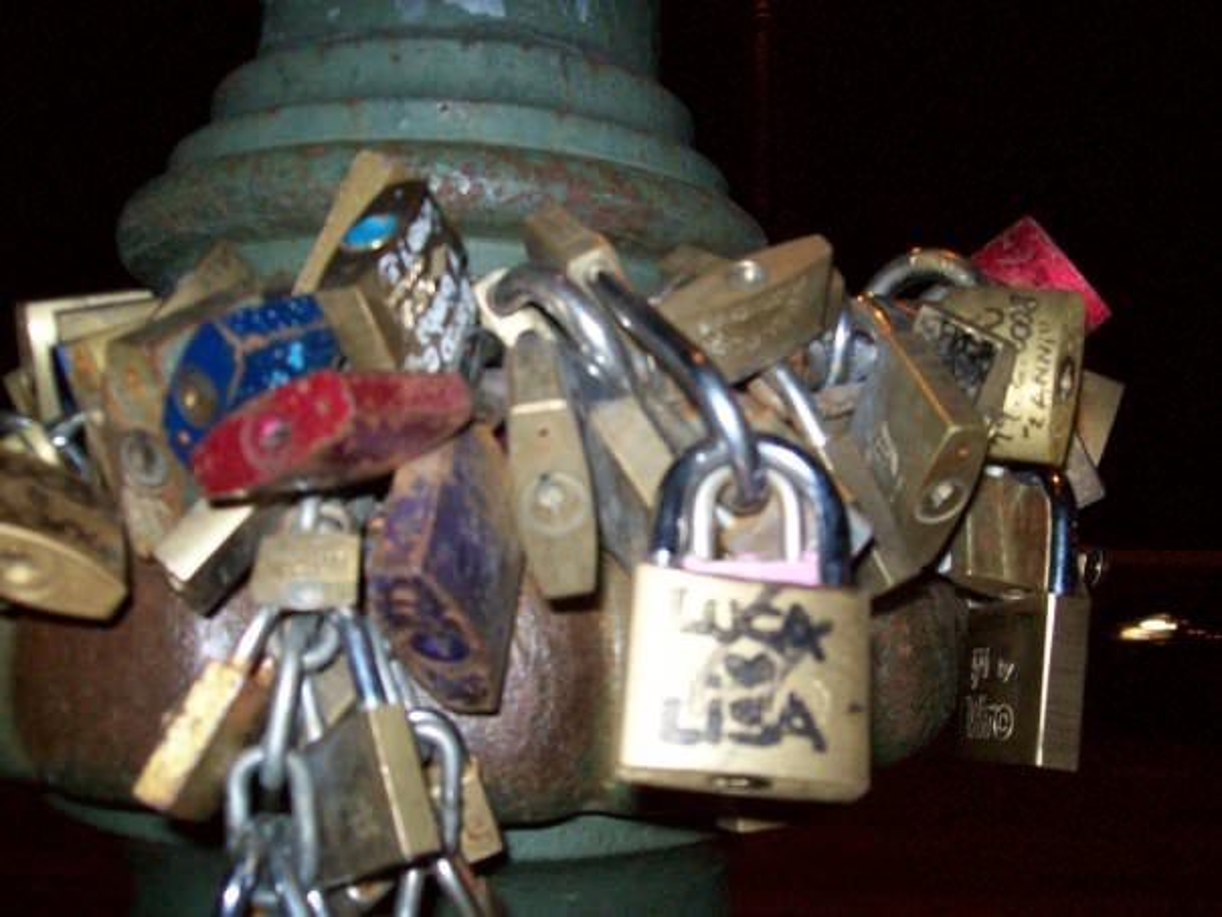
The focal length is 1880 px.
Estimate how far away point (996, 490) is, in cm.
45.4
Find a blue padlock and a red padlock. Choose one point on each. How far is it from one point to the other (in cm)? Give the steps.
Blue padlock: at (243, 363), depth: about 35.5 cm
Red padlock: at (330, 432), depth: about 33.4 cm
Gap across the image: about 2.4 cm
Depth gap = 35.5 - 33.4 = 2.1 cm
Total distance = sqrt(gap across the image^2 + depth gap^2) = sqrt(2.4^2 + 2.1^2) = 3.2 cm
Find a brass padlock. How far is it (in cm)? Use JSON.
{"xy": [747, 667], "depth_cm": 35.6}
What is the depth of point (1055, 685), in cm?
45.4
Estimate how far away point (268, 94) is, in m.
0.463
